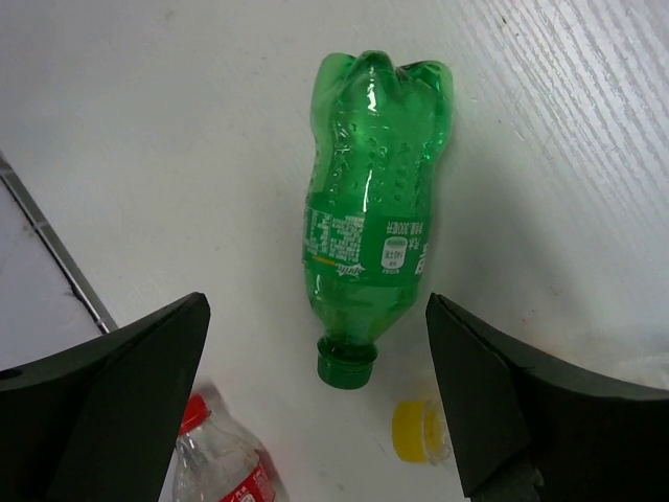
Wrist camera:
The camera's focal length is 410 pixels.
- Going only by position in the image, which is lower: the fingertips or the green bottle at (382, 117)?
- The fingertips are lower in the image.
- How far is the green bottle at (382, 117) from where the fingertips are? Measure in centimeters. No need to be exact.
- The separation between the fingertips and the green bottle at (382, 117) measures 7 centimeters.
